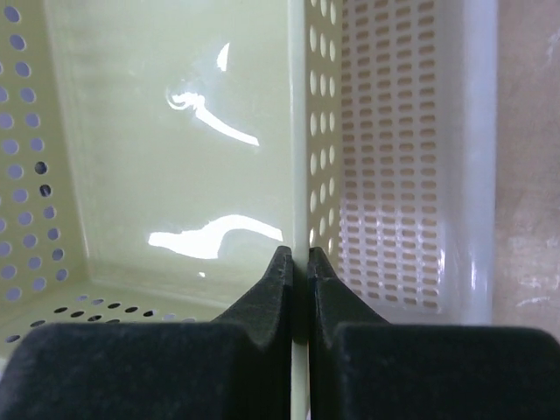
i need the depth for pixel 19,148
[mm] Digits only. -> 234
How far does the camera sit from pixel 492,197 in mm? Digits only. -> 257
Work out how far pixel 350,402 is from the camera's viewpoint. [mm] Digits only. -> 31
Does pixel 202,206 or pixel 352,181 sit farther from the camera? -> pixel 352,181
